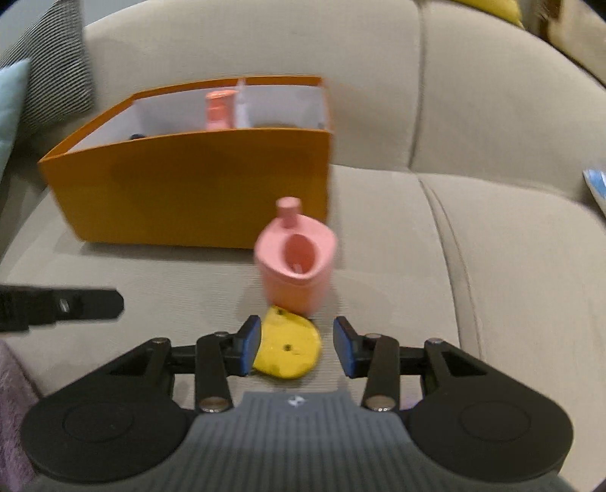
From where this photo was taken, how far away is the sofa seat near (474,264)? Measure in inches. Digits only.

10.3

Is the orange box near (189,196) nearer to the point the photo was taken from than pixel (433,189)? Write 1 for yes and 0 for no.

1

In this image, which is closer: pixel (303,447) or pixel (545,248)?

pixel (303,447)

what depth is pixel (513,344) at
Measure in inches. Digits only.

8.0

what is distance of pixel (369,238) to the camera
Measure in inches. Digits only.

11.1

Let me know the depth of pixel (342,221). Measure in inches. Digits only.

11.6

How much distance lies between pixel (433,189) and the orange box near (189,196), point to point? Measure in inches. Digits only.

11.6

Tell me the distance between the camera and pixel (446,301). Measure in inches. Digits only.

9.4

